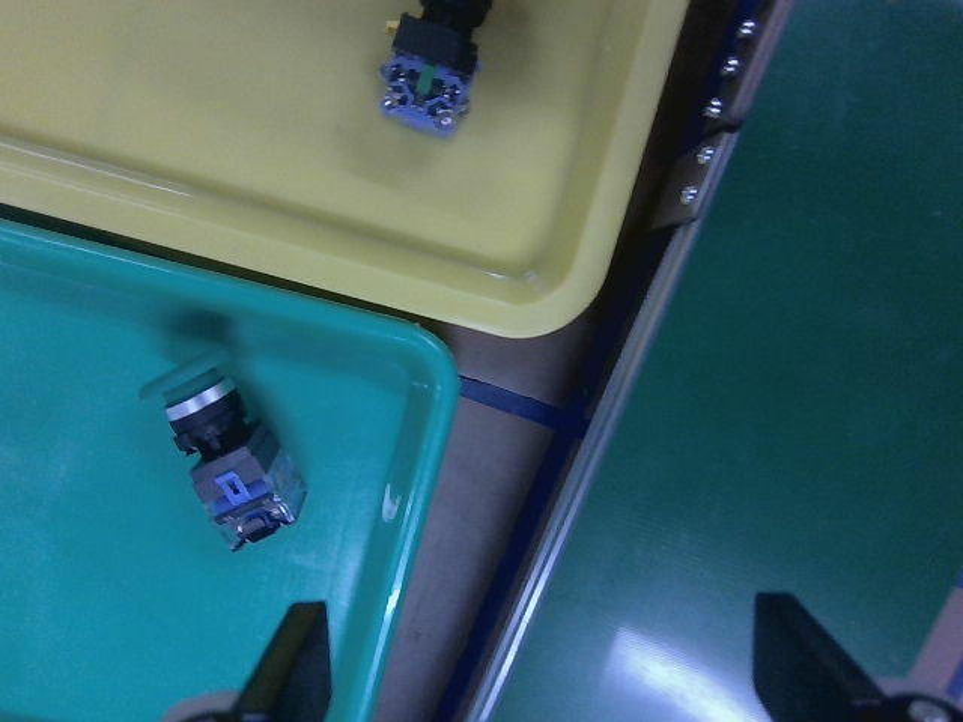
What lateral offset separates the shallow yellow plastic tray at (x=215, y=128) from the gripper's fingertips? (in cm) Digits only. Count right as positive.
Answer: -12.6
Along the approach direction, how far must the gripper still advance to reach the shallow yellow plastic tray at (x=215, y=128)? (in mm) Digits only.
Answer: 151
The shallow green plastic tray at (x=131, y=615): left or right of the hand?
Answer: left
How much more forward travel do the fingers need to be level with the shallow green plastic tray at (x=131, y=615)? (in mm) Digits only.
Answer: 156
